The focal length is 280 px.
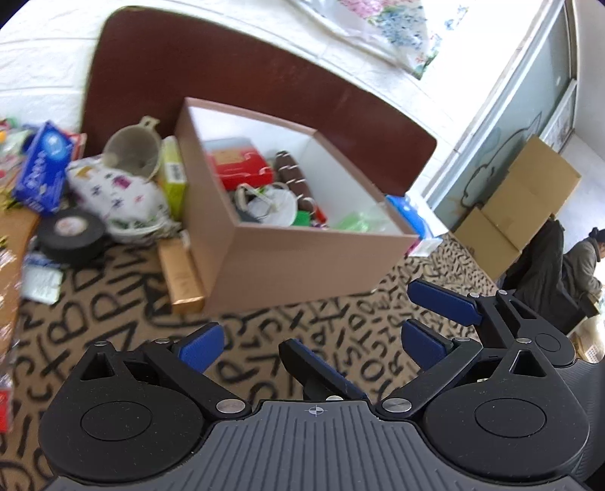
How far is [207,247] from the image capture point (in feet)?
0.790

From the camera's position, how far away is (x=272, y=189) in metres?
0.399

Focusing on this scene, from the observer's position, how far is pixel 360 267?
0.337 metres

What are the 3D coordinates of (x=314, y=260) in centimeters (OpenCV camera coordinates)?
(0.1, 0.4, 27.2)

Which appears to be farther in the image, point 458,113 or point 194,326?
point 458,113

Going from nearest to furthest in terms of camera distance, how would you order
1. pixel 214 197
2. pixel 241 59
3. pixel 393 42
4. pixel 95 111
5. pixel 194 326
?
pixel 214 197, pixel 194 326, pixel 95 111, pixel 241 59, pixel 393 42

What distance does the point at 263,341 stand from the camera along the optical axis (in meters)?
0.271

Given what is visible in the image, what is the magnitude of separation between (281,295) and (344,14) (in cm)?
46.4

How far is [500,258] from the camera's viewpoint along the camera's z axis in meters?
1.250

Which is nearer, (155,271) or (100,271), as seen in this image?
(100,271)

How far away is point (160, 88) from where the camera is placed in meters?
0.315

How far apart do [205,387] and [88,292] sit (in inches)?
9.05

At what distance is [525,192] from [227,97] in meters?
1.421

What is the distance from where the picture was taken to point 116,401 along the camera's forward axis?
0.051 metres

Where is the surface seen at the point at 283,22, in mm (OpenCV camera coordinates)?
(-49, -382, 343)

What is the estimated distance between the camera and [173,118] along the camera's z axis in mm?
359

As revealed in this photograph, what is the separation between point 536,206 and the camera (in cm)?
107.4

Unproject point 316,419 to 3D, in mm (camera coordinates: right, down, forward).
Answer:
(1, 36, 55)

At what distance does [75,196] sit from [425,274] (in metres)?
0.608

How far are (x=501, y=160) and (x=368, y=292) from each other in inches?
51.87

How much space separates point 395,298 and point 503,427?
41.0cm

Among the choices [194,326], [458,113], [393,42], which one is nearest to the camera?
[194,326]

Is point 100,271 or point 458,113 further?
point 458,113
